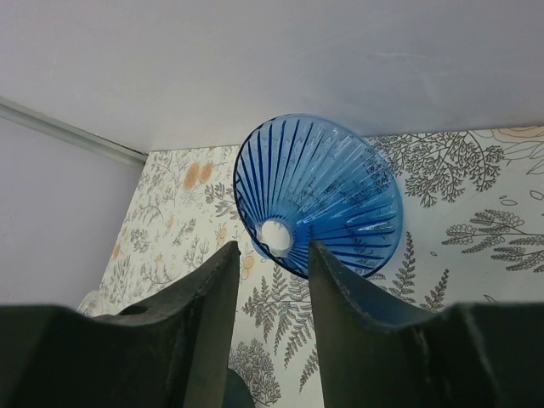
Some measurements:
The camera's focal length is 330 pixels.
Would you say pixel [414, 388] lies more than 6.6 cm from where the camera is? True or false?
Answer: false
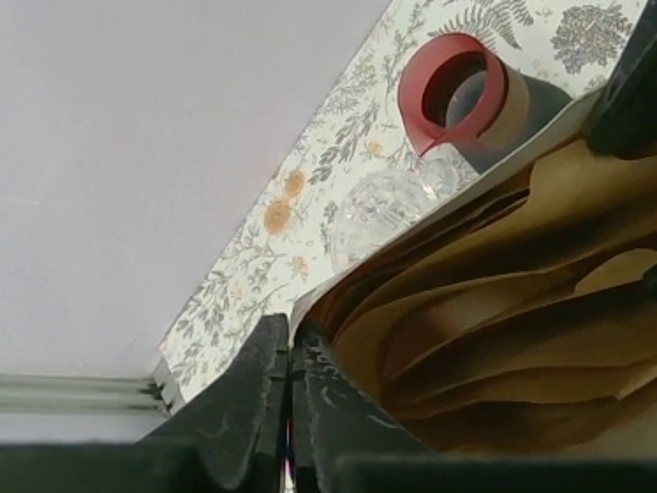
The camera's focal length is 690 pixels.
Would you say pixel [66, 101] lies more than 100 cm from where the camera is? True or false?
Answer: false
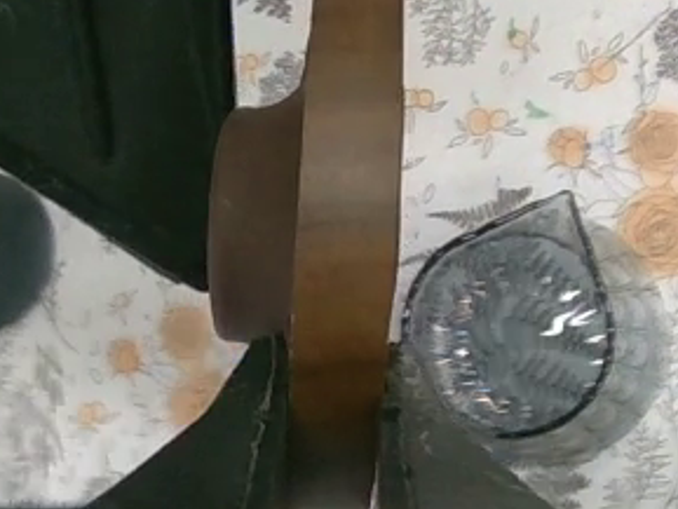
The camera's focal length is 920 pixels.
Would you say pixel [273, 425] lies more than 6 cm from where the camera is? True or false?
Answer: true
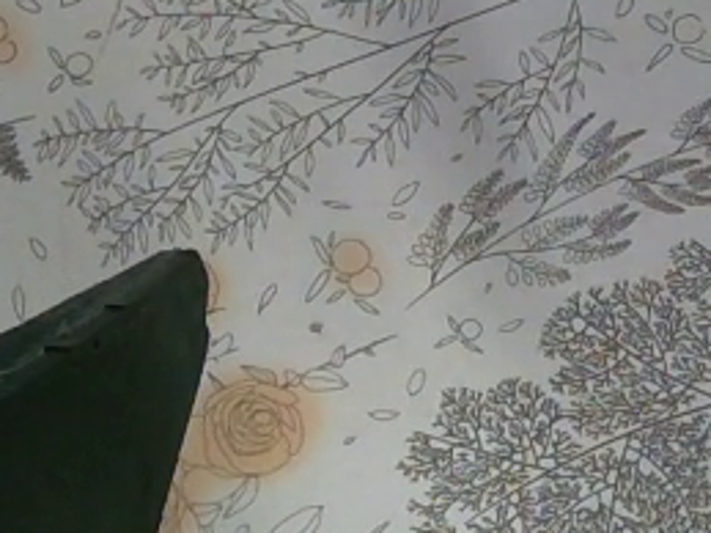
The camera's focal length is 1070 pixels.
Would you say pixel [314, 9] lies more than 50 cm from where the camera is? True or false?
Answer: false
